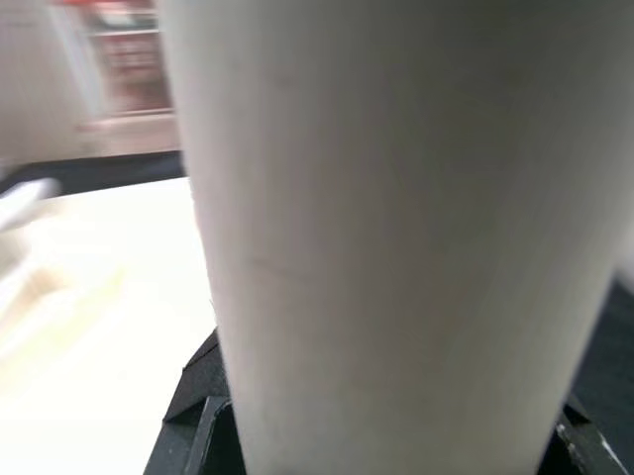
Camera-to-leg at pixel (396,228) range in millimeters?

45 mm

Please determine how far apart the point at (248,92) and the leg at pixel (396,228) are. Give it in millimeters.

22 mm

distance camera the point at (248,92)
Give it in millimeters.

43 mm

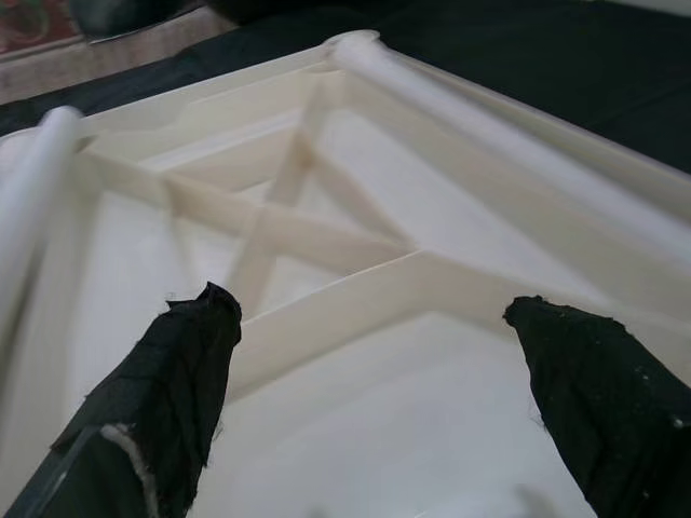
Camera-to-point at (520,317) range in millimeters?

98 mm

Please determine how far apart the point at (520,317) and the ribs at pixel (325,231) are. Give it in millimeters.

153 mm

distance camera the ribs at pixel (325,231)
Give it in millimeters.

240 mm

